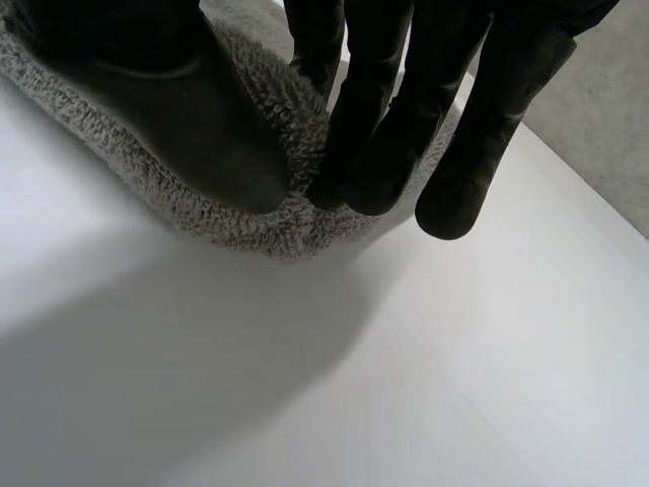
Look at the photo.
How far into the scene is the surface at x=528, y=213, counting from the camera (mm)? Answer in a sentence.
From the viewpoint of this photo, the surface at x=528, y=213 is 446 mm away.

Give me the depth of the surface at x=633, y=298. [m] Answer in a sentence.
Relative to the camera, the surface at x=633, y=298 sits at a depth of 0.441 m.

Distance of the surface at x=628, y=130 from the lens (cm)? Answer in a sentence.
In this image, the depth of the surface at x=628, y=130 is roughly 54.0 cm.

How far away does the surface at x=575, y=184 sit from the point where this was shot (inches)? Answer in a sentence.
The depth of the surface at x=575, y=184 is 22.0 in.

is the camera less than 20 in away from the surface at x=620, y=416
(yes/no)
yes

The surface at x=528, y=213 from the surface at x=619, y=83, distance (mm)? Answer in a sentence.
In the real scene, the surface at x=528, y=213 and the surface at x=619, y=83 are separated by 258 mm, point to point.

